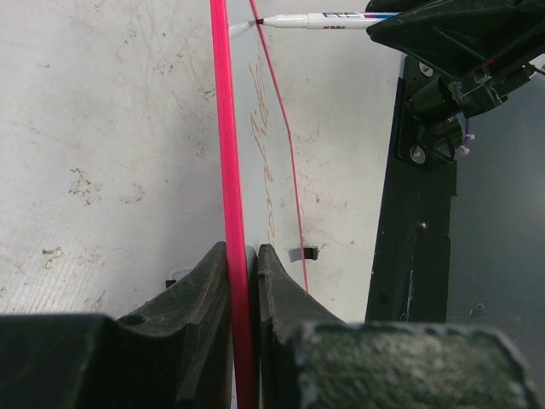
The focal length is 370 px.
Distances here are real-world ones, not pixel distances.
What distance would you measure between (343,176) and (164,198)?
0.23 meters

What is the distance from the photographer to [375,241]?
1.600 feet

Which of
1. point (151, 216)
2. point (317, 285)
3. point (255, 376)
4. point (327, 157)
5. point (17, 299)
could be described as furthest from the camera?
point (327, 157)

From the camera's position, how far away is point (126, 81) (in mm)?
386

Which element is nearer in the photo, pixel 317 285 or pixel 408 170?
pixel 317 285

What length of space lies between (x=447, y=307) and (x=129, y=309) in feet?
1.37

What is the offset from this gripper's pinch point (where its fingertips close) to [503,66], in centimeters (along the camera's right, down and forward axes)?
(17.0, -11.4, 11.0)

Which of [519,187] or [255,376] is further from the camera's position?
[519,187]

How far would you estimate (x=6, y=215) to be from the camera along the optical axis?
1.012ft

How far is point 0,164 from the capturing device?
315 millimetres

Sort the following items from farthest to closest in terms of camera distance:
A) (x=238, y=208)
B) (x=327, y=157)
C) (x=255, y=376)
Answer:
1. (x=327, y=157)
2. (x=238, y=208)
3. (x=255, y=376)

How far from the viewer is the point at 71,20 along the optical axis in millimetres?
374

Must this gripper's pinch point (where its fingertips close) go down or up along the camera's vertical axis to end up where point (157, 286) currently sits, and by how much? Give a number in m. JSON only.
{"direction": "down", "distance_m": 0.061}

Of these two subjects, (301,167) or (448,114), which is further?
(448,114)

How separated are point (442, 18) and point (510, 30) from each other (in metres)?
0.04

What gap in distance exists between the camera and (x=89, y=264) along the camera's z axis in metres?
0.33

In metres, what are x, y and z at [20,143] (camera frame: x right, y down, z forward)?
(-0.231, -0.056, 0.326)

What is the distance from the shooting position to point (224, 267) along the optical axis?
11.3cm

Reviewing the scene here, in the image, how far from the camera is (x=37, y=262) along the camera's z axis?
31.0 cm

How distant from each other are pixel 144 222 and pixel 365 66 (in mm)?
400

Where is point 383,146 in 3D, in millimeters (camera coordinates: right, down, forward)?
(159, -82, 536)

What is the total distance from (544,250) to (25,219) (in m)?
0.77

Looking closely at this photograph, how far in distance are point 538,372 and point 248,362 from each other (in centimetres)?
66.0

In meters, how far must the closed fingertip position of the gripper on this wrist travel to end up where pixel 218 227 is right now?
0.25

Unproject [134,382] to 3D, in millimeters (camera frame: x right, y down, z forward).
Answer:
(-17, 22, 44)

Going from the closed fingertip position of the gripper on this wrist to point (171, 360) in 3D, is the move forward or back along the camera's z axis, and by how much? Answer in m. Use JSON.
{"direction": "back", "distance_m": 0.098}

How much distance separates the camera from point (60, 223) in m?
0.33
